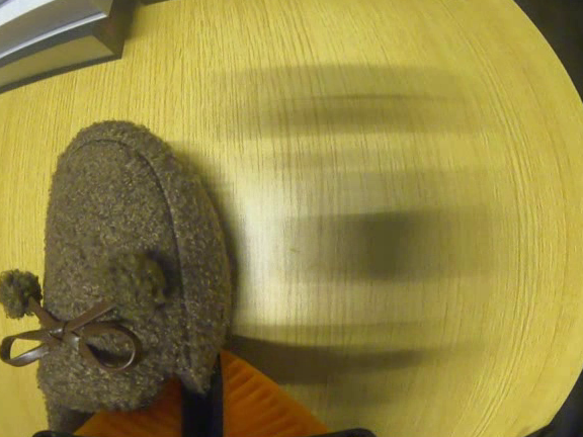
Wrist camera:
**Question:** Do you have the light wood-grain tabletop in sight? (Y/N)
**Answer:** Y.

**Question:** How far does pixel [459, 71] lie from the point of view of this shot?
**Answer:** Depth: 17.7cm.

